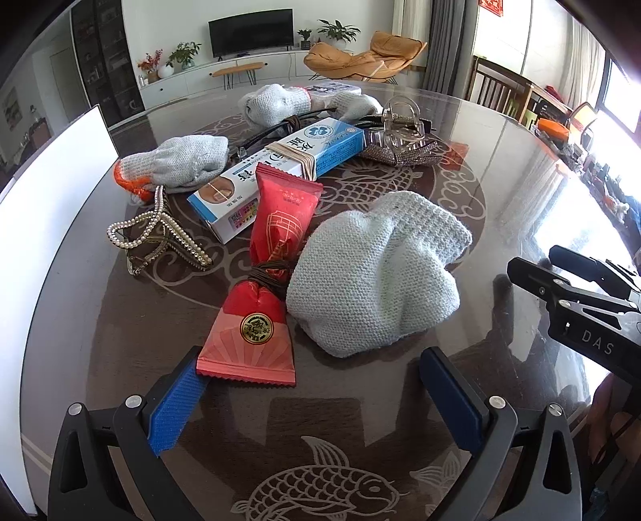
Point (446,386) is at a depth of 8.2 centimetres.
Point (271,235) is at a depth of 11.5 centimetres.
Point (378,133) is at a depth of 17.4 centimetres.
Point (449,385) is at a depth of 7.9 centimetres.
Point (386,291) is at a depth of 9.8 centimetres.
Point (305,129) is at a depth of 17.9 centimetres.
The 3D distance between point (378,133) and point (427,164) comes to 6.6 centimetres.
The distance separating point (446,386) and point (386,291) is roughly 4.7 centimetres.
